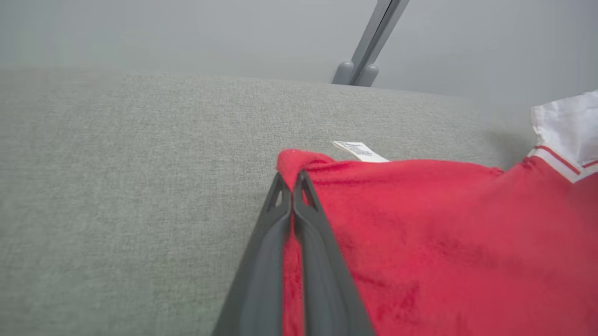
Relative to the camera, the spot at column 46, row 163 sits at a depth of 5.7 in.
The distance between the lens and the spot at column 158, row 163 is 6.3 in.
Relative to the camera, the spot at column 275, row 83 sits at a depth of 10.1 in.
